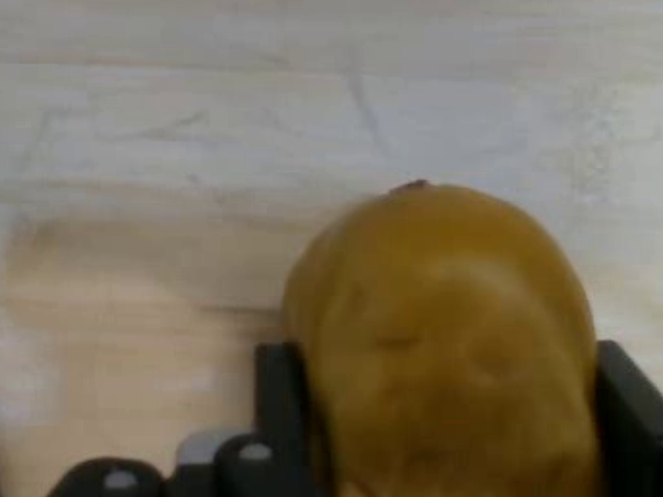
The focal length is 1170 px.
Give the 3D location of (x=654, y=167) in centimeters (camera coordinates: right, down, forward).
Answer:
(6.4, -1.6, 24.2)

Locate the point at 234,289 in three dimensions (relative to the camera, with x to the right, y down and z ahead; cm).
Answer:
(-2.0, 0.8, 24.1)

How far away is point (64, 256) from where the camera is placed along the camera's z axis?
239 mm

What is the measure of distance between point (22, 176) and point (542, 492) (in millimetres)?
136

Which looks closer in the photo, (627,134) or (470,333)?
(470,333)

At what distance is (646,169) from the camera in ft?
0.795

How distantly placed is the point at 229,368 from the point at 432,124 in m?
0.065

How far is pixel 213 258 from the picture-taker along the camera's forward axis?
241 millimetres

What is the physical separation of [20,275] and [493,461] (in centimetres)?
12.0

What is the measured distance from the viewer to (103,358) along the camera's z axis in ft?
0.788

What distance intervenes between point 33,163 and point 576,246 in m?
0.114

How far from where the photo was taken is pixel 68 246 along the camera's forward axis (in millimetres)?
239

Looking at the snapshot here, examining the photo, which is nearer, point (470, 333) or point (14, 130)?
point (470, 333)

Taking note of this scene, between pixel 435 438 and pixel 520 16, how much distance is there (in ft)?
0.368

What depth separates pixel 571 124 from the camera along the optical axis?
0.242 metres

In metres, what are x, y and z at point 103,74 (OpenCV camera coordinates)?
(-0.048, -0.037, 0.243)

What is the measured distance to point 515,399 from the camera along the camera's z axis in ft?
0.526

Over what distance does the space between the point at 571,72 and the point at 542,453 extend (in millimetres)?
105

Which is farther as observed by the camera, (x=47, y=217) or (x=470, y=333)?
(x=47, y=217)

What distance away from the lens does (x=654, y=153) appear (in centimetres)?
24.2

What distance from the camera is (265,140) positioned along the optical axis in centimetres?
24.6
